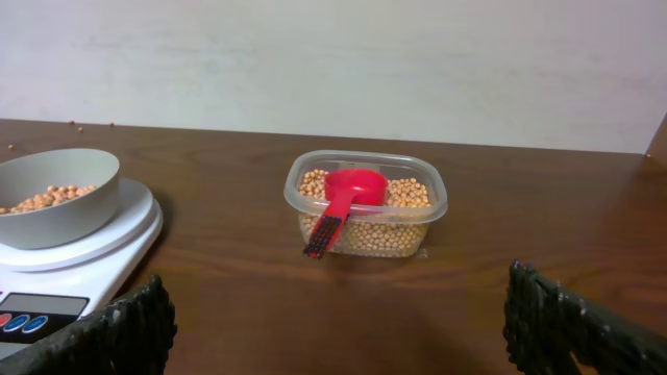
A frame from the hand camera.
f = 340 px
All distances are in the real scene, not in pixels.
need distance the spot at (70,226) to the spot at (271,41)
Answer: 0.394 meters.
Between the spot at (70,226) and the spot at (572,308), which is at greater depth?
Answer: The spot at (70,226).
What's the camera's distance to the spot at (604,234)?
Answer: 0.395 meters.
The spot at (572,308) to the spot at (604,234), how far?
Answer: 0.428 meters.
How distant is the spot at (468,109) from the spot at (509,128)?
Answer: 0.085 meters.
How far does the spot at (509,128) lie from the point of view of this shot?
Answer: 0.602 meters.
